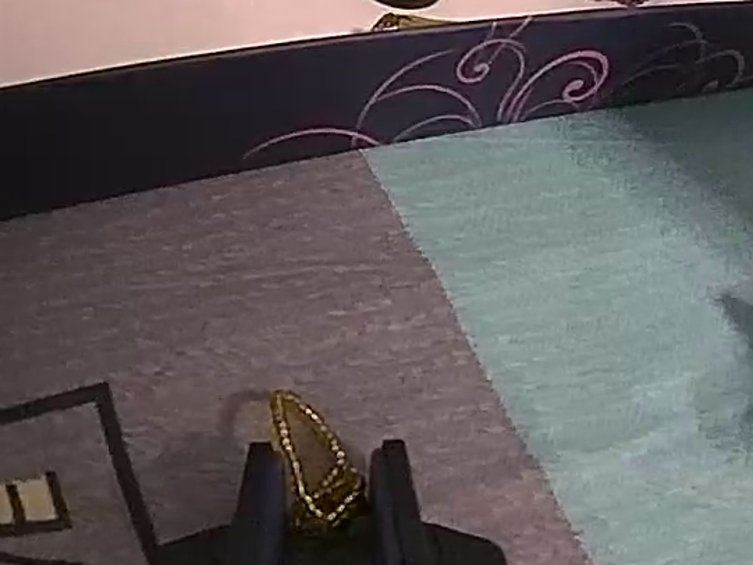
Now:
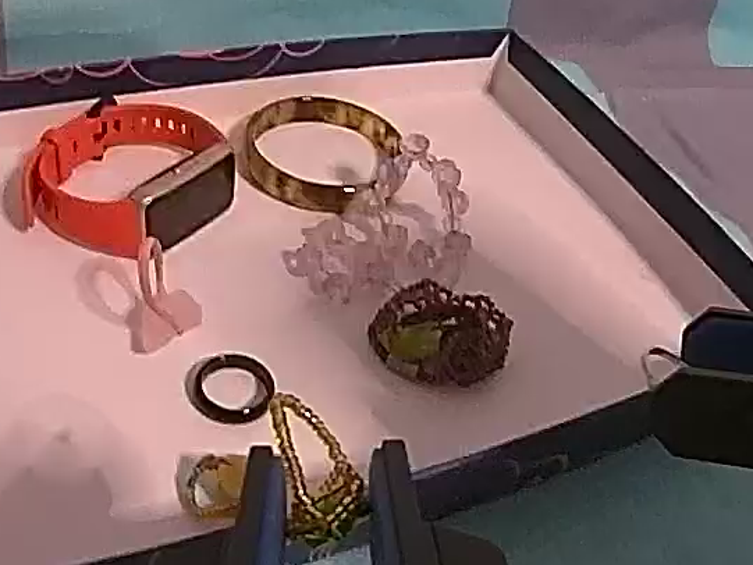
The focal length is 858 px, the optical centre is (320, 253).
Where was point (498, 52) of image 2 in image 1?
out of view
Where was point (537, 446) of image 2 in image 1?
[721, 23]
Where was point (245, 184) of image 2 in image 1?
out of view
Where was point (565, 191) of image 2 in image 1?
out of view
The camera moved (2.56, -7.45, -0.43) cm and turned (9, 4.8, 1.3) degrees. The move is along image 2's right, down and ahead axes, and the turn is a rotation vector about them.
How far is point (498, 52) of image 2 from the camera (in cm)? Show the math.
Match in image 1: out of view, so can't triangulate
Estimated depth ≈ 36.4 cm
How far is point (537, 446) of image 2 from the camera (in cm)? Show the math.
Match in image 1: (721, 23)
Lens distortion: too large to triangulate
Estimated depth ≈ 20.3 cm
